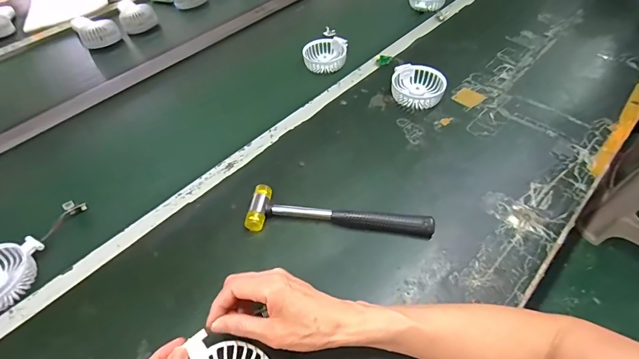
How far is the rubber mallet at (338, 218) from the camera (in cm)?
47.8
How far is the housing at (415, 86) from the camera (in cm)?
63.9
